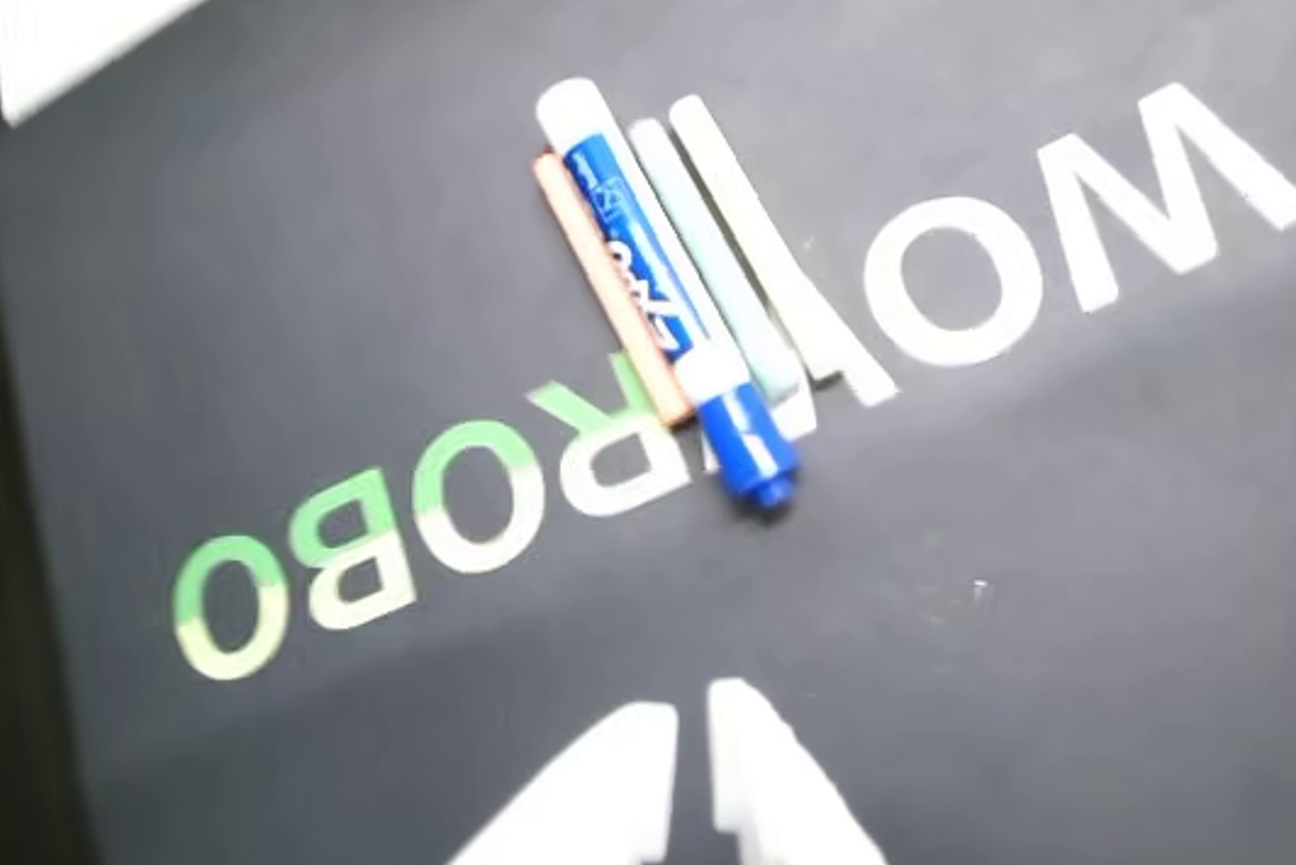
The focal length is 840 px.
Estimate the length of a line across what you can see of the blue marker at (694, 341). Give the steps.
True span ≈ 12.1 cm
Edges: (563, 84), (779, 505)
Apparent span = sqrt((779 - 563)^2 + (505 - 84)^2) = 473 px
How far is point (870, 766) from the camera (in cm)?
19.3
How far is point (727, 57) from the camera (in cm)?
22.8
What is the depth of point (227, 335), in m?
0.261
